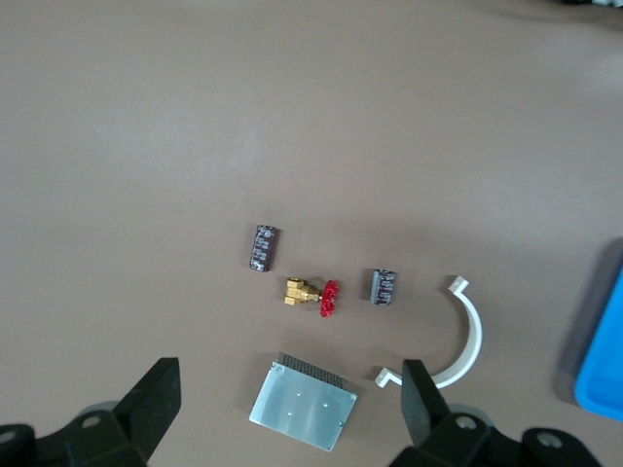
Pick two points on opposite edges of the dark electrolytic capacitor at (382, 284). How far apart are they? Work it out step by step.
True span: about 5.0 cm
Edge pixels: (380, 305), (384, 269)
Span in pixels = sqrt((384 - 380)^2 + (305 - 269)^2) = 36 px
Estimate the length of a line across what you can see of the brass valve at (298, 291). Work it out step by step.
True span: about 4.7 cm
Edge pixels: (286, 291), (319, 291)
Span in pixels = 319 - 286 = 33 px
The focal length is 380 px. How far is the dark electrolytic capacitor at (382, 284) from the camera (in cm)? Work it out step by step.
Depth = focal length * true span / span in pixels = 380 * 5.0 / 36 = 52.8 cm
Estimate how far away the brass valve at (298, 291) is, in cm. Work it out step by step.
Depth = focal length * true span / span in pixels = 380 * 4.7 / 33 = 54.1 cm
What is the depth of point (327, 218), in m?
0.54
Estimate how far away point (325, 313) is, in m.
0.52
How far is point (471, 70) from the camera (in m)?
0.52
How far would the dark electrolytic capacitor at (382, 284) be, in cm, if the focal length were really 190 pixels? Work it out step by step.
Depth = focal length * true span / span in pixels = 190 * 5.0 / 36 = 26.4 cm
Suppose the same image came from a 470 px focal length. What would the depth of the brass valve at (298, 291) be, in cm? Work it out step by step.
Depth = focal length * true span / span in pixels = 470 * 4.7 / 33 = 66.9 cm
